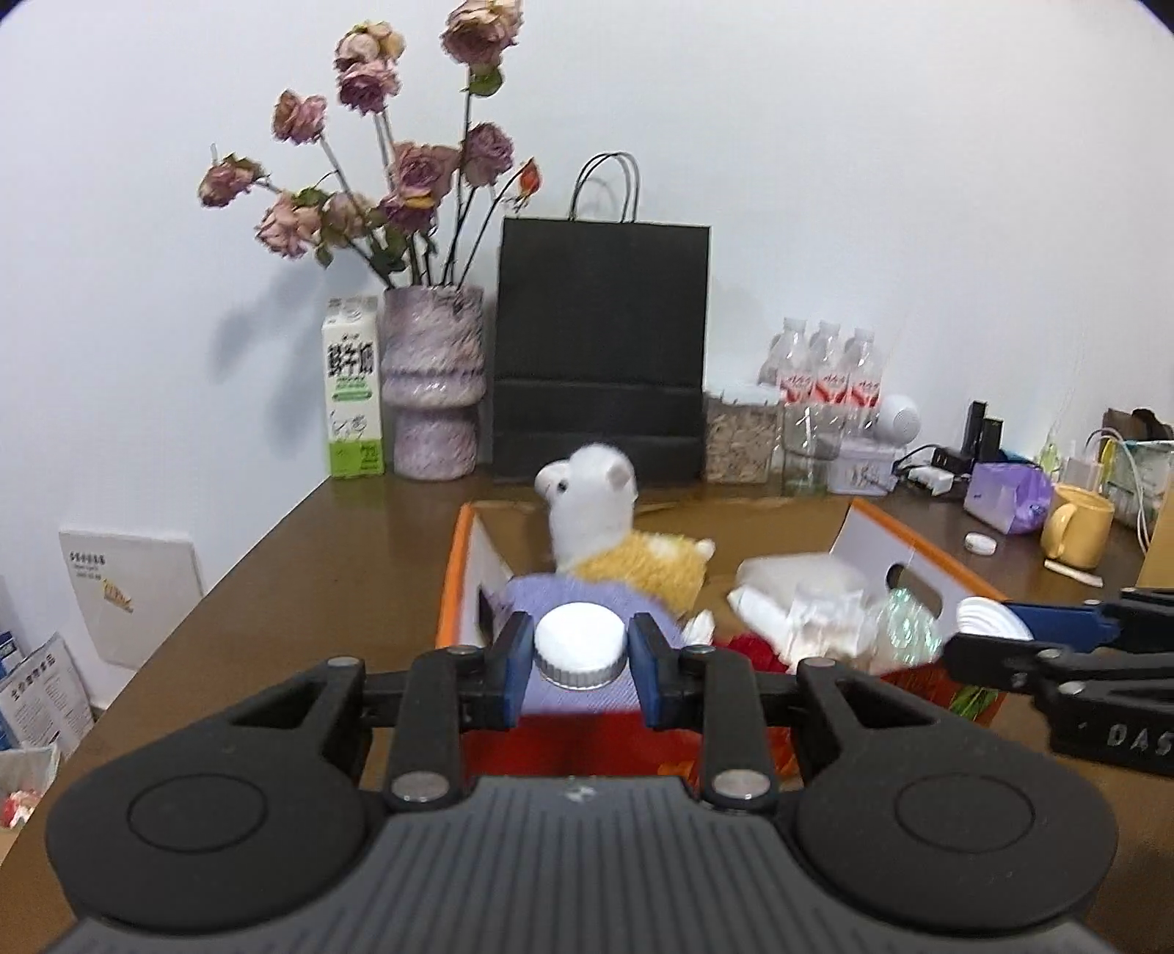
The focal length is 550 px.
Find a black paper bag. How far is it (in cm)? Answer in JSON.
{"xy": [601, 352], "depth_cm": 64.3}
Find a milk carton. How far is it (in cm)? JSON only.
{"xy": [352, 389], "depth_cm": 64.9}
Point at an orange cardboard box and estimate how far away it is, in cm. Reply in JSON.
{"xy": [458, 580], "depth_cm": 28.8}
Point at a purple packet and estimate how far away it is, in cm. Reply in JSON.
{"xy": [1009, 494], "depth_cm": 54.9}
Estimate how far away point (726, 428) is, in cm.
68.2
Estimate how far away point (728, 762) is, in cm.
6.5
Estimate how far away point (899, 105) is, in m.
0.624
